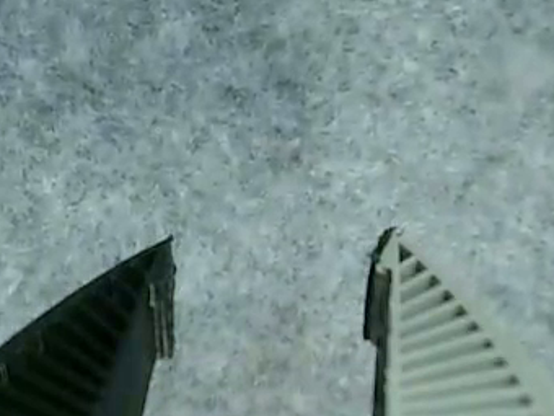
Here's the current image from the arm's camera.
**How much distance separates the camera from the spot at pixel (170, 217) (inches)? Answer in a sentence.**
The depth of the spot at pixel (170, 217) is 5.6 in.

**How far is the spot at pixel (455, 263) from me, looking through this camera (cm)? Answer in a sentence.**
Measured from the camera, the spot at pixel (455, 263) is 15.3 cm away.

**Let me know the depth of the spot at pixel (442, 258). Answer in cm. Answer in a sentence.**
The spot at pixel (442, 258) appears at a camera distance of 15.2 cm.

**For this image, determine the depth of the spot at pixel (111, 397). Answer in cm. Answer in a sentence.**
Relative to the camera, the spot at pixel (111, 397) sits at a depth of 10.0 cm.

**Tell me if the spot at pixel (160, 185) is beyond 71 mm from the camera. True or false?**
true

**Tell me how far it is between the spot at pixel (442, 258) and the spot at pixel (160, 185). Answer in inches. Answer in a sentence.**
The actual distance between the spot at pixel (442, 258) and the spot at pixel (160, 185) is close to 2.3 in.

